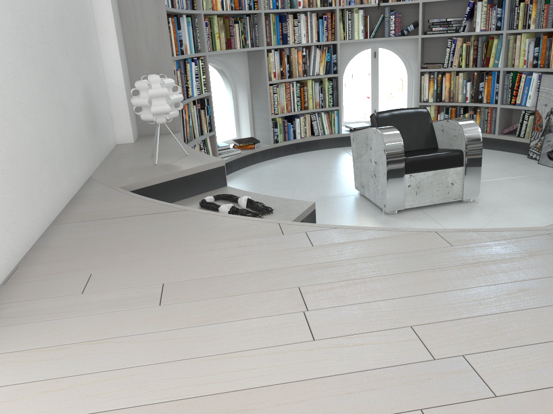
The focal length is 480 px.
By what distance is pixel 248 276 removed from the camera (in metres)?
1.48

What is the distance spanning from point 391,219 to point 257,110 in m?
2.59

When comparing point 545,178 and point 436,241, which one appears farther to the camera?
point 545,178

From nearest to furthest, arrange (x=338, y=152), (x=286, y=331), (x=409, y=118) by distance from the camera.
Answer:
(x=286, y=331) < (x=409, y=118) < (x=338, y=152)

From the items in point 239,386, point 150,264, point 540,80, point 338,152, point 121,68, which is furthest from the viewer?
point 338,152

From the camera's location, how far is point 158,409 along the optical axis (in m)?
0.97

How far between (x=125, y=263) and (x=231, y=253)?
0.36 metres

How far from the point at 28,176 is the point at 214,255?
835mm

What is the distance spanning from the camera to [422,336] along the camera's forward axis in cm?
114

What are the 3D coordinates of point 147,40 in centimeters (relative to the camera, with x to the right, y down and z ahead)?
(-99, -117, 367)

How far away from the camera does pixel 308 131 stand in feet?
19.2

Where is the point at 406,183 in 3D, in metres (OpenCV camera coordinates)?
(1.00, -0.07, 3.69)

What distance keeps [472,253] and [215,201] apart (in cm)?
155

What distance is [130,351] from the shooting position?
116cm

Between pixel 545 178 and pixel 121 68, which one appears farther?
pixel 545 178

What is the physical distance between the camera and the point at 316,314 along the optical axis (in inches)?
49.7

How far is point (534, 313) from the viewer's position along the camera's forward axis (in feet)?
3.94

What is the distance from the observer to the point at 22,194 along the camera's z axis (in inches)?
70.8

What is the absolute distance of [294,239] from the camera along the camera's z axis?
1731 millimetres

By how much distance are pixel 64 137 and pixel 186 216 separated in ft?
2.76

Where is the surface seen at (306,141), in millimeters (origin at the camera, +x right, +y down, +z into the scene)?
(367, -628, 5861)

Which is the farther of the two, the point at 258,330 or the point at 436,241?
the point at 436,241

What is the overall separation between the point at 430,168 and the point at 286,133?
7.68 ft
